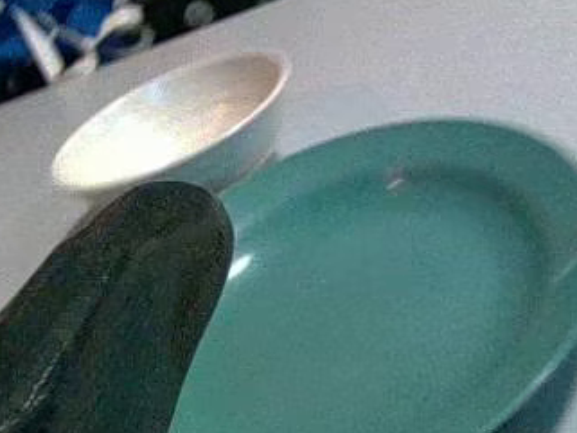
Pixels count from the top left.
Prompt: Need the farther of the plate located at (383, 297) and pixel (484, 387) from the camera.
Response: plate located at (383, 297)

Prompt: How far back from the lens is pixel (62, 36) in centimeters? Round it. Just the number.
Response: 86

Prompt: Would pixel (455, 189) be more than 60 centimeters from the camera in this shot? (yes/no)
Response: No.

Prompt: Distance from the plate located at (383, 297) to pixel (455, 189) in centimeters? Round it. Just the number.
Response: 6

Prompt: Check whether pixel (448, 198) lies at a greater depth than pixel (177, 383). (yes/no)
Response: Yes.

